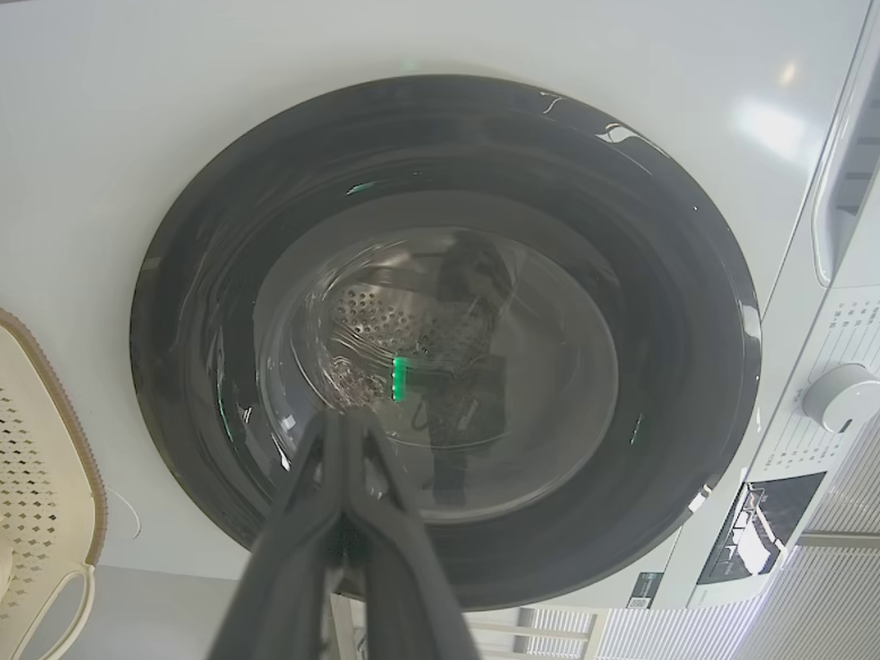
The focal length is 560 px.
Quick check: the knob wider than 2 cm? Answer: yes
